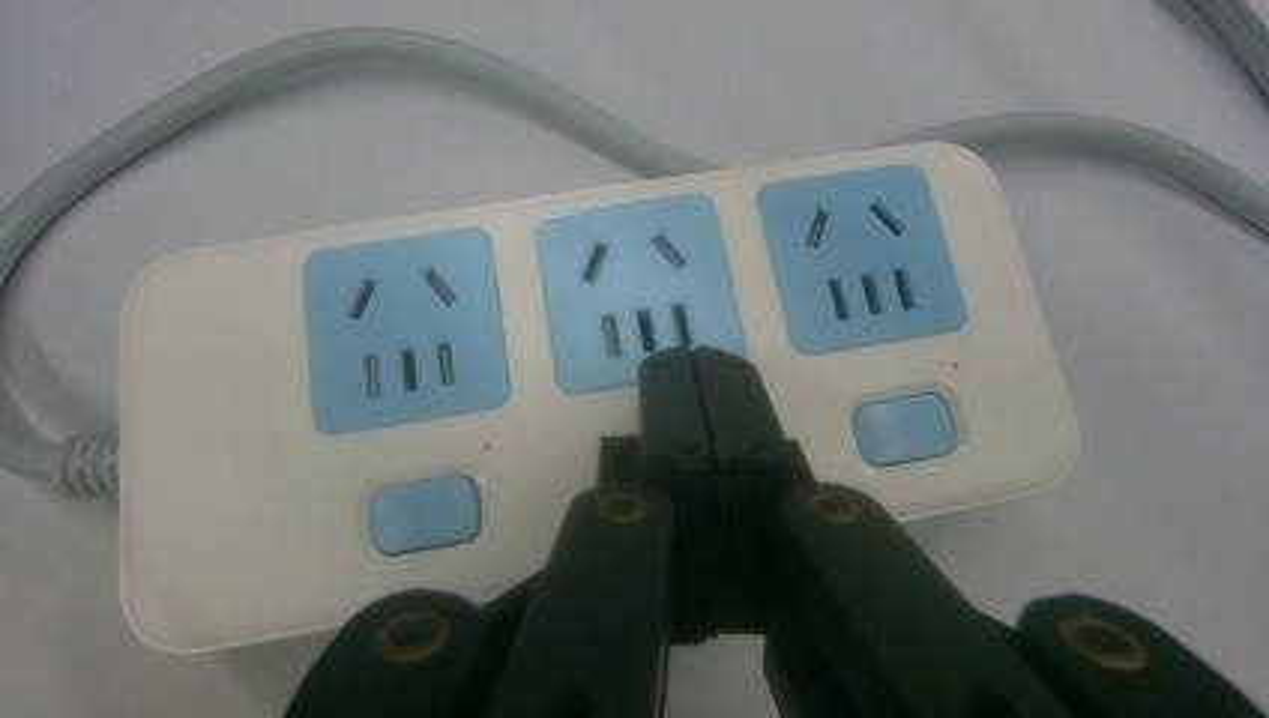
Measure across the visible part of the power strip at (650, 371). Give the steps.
True size ≈ 16.3 cm
Opposite edges: (120, 465), (1036, 303)
Apparent size = √((1036 - 120)² + (465 - 303)²) = 930 px
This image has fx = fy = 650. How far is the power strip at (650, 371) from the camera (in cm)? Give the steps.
Depth = focal length · true size / apparent size = 650 · 16.3 / 930 = 11.4 cm
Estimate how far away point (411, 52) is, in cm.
15.3
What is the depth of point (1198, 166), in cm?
15.6
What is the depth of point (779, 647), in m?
0.075
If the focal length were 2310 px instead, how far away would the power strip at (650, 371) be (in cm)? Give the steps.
Depth = focal length · true size / apparent size = 2310 · 16.3 / 930 = 40.5 cm
